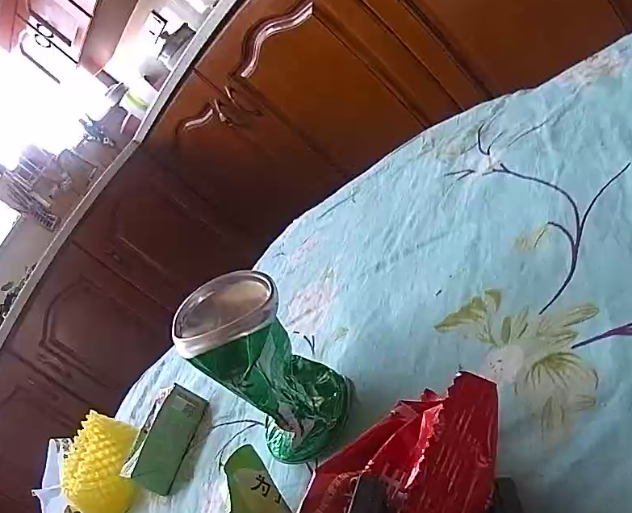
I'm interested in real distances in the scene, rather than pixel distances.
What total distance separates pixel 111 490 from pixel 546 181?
16.66 inches

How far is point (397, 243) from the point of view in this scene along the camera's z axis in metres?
0.291

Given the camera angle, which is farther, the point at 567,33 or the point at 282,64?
the point at 282,64

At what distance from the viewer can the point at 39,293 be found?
4.079 ft

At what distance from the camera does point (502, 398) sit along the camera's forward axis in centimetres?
15.2

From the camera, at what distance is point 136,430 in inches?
17.99

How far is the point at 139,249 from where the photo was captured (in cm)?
142.9

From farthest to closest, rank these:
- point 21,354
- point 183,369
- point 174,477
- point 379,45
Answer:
point 21,354 > point 379,45 > point 183,369 > point 174,477

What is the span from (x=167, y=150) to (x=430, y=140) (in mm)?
1083

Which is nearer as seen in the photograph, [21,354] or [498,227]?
[498,227]

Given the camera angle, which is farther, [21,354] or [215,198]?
[215,198]

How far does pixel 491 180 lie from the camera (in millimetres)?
254

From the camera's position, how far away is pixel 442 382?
7.12 inches

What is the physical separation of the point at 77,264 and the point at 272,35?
81.9 centimetres

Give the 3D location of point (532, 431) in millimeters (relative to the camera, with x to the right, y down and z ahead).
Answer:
(65, 52, 133)

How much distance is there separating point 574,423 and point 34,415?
1404 millimetres

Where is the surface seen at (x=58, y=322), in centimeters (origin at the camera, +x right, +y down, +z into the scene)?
(-73.2, 14.1, 125.9)

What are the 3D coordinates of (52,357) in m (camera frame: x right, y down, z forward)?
(-0.749, 0.232, 1.230)

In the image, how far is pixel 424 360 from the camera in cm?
19.9

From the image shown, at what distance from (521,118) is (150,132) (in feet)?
4.308

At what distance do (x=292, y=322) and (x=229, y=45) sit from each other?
872mm

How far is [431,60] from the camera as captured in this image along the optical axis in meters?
0.838

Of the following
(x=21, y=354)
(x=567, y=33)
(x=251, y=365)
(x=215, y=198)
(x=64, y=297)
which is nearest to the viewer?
(x=251, y=365)
